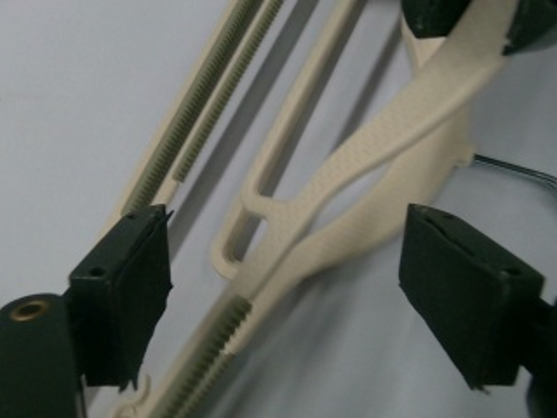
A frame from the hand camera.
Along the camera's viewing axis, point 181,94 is 0.20 m out.
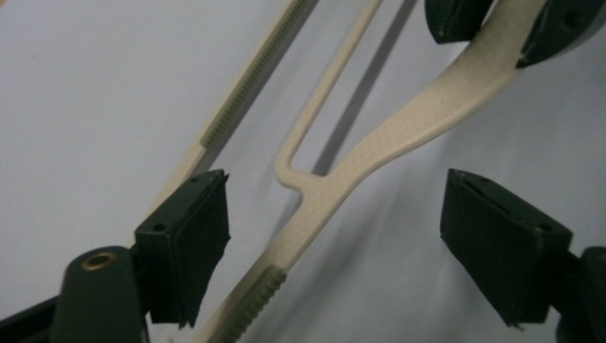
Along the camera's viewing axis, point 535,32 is 0.07 m out.
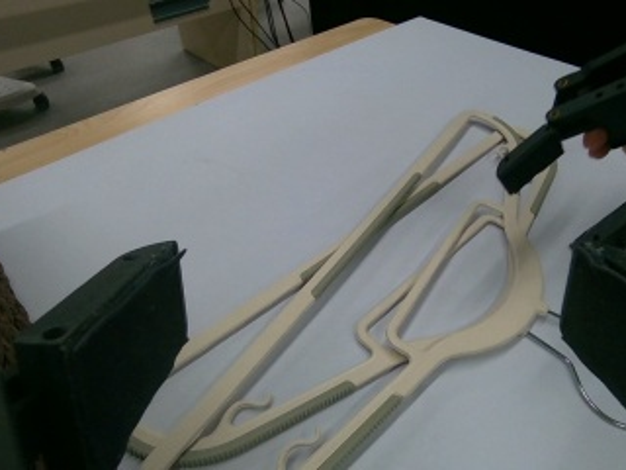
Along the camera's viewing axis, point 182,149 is 0.40 m out.
